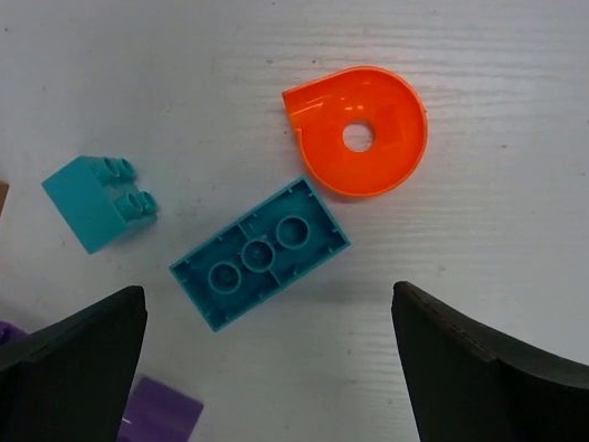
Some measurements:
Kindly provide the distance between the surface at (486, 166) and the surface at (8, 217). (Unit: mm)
Approximately 207 millimetres.
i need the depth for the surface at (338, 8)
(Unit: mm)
Approximately 177 millimetres.
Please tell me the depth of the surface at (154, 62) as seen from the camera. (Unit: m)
Approximately 0.182 metres.
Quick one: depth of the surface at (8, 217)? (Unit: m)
Approximately 0.192 metres.
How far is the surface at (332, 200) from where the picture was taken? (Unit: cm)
Approximately 18.6 centimetres.
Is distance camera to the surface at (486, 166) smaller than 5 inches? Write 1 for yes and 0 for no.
0
